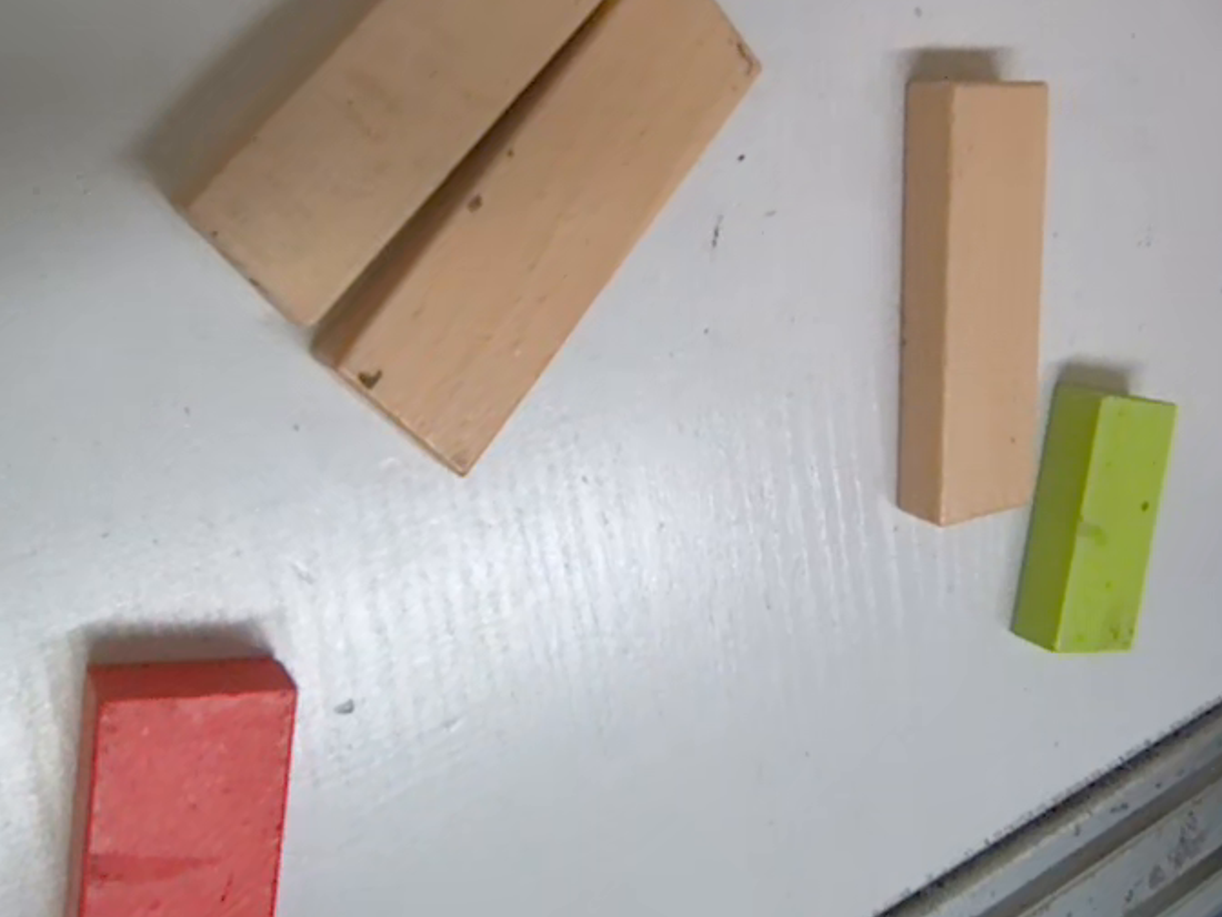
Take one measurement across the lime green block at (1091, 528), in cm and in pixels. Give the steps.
True span ≈ 5.9 cm
Endpoints: (1068, 652), (1117, 395)
Span in pixels = √((1117 − 1068)² + (652 − 395)²) = 262 px
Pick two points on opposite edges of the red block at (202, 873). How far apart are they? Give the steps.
True span ≈ 2.8 cm
Endpoints: (84, 864), (277, 880)
Span in pixels = √((277 − 84)² + (880 − 864)²) = 194 px
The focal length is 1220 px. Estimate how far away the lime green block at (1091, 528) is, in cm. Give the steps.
Distance from the camera = focal length × true span / span in pixels = 1220 × 5.9 / 262 = 27.5 cm
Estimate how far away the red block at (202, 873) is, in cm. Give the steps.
Distance from the camera = focal length × true span / span in pixels = 1220 × 2.8 / 194 = 17.6 cm
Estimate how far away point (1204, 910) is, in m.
0.36
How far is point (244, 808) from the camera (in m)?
0.19
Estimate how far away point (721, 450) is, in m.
0.24
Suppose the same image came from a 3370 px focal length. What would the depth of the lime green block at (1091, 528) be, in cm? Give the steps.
Distance from the camera = focal length × true span / span in pixels = 3370 × 5.9 / 262 = 75.9 cm
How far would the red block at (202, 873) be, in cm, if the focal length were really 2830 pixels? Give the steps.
Distance from the camera = focal length × true span / span in pixels = 2830 × 2.8 / 194 = 40.8 cm
